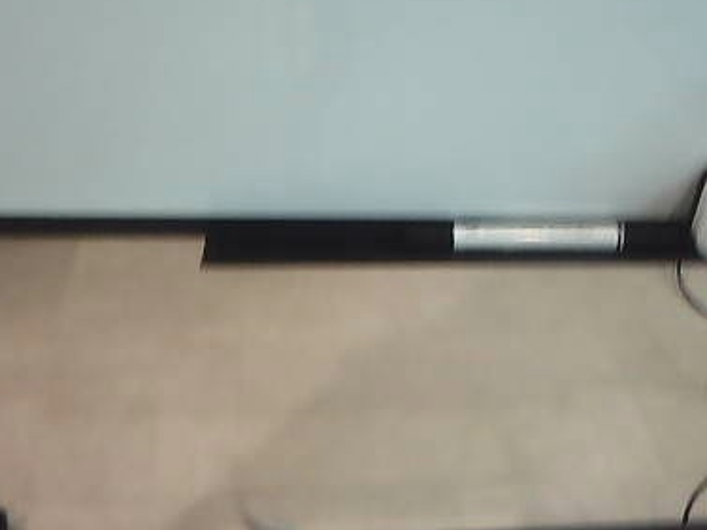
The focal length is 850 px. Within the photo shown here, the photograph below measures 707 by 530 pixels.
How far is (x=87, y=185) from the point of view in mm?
497

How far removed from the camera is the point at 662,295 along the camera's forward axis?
1548 millimetres

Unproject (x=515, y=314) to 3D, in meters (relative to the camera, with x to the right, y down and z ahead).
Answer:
(0.285, 0.086, 1.496)

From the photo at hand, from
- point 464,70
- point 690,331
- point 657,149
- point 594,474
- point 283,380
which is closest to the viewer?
point 464,70

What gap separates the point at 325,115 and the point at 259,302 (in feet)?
3.452

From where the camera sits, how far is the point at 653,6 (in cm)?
44.6

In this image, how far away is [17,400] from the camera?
131.6cm

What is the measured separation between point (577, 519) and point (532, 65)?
2.835ft

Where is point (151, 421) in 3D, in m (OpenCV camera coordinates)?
(-0.297, 0.230, 1.291)

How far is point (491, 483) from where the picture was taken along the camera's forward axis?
121.2 cm

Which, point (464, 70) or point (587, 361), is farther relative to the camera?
point (587, 361)

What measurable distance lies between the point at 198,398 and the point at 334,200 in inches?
34.60

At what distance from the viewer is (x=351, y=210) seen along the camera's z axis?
518 mm

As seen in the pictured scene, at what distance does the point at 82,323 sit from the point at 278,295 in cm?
32.8

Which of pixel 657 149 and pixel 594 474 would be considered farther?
pixel 594 474

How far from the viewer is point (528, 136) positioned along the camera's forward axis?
0.492m

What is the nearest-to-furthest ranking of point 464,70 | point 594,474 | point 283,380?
point 464,70, point 594,474, point 283,380

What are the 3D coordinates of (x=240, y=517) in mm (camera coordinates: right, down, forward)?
(-150, 335, 1163)

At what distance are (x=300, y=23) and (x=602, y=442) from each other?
3.283ft

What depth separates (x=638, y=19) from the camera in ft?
1.476

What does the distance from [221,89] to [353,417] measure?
90.2cm

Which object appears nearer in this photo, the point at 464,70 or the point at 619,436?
the point at 464,70

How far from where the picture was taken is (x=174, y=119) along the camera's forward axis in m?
0.474
